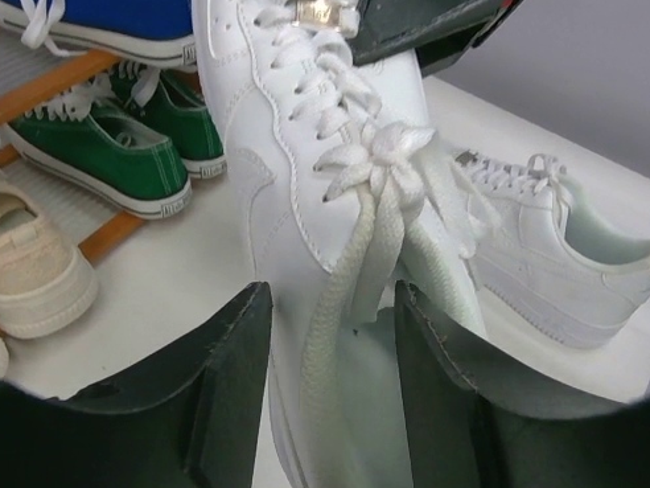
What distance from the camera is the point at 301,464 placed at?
0.144m

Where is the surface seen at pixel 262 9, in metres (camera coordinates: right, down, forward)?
(-0.024, -0.088, 0.191)

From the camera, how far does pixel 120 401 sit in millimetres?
66

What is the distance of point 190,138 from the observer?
0.494m

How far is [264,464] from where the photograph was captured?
1.234ft

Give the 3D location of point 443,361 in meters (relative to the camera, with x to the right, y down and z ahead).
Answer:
(0.020, 0.020, 0.087)

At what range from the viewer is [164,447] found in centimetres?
6.1

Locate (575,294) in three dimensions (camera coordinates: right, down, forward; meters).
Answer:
(0.204, 0.041, 0.419)

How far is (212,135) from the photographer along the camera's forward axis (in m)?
0.495

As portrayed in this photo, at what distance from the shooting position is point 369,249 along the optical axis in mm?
137

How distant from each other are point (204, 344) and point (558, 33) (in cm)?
68.5

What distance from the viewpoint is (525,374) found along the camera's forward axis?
0.081m

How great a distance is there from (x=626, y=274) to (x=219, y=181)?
1.287 ft

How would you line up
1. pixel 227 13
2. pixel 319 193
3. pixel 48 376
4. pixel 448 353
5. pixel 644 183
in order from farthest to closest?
pixel 644 183 > pixel 48 376 > pixel 227 13 > pixel 319 193 > pixel 448 353

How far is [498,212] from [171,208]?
0.298 metres

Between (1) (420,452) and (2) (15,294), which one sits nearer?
(1) (420,452)

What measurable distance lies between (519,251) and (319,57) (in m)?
0.319

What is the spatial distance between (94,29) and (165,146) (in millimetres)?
106

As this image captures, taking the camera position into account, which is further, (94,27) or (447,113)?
(447,113)

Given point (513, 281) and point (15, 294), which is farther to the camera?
point (513, 281)

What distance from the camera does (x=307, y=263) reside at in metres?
0.142

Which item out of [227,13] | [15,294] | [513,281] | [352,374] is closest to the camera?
[352,374]

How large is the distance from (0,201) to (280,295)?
348mm
